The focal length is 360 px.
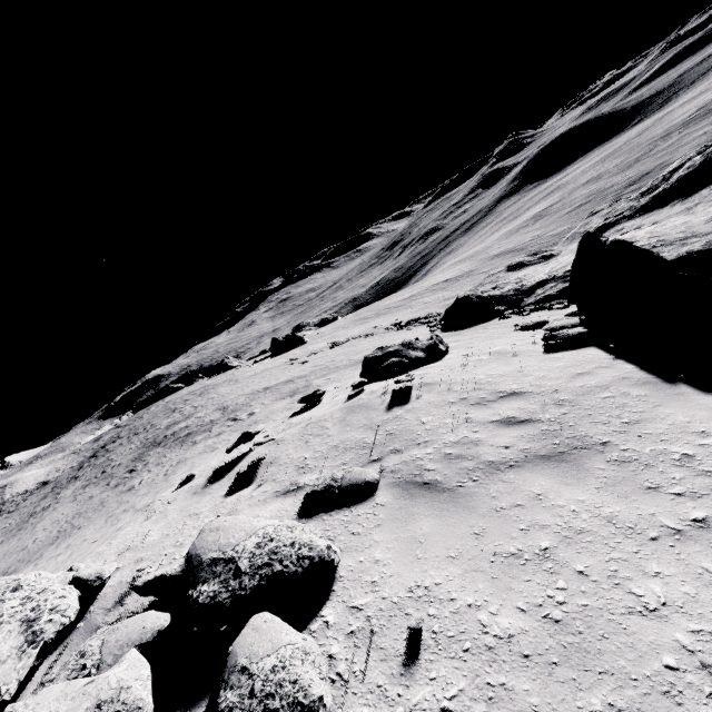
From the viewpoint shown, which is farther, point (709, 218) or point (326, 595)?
point (709, 218)

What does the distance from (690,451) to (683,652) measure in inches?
99.9

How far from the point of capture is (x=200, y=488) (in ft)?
27.1

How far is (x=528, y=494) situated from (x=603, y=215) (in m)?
40.5

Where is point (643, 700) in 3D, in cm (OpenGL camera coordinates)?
(175, -210, -217)

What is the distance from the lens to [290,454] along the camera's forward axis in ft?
25.7

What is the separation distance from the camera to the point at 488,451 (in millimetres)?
5125

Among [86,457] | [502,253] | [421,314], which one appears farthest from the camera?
[502,253]

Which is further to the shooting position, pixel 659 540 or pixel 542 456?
pixel 542 456

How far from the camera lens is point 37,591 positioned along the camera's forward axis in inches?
168

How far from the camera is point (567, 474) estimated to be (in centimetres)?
422

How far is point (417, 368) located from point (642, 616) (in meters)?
8.76

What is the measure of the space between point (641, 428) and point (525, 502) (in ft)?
6.81

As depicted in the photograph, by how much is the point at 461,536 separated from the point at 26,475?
76.0 meters

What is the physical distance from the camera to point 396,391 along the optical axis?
873 centimetres

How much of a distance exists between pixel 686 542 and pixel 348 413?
6.32m

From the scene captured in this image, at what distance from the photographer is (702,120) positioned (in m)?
54.7

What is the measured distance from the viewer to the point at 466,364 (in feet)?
30.9

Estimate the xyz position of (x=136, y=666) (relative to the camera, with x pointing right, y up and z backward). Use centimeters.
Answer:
(-175, -248, -283)

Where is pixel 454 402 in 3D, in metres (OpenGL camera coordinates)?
(1.96, -0.92, -7.10)

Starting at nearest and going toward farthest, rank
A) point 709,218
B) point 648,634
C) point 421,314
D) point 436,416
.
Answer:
point 648,634 < point 436,416 < point 709,218 < point 421,314

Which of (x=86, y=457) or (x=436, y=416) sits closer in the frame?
(x=436, y=416)

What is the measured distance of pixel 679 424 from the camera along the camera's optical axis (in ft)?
14.9
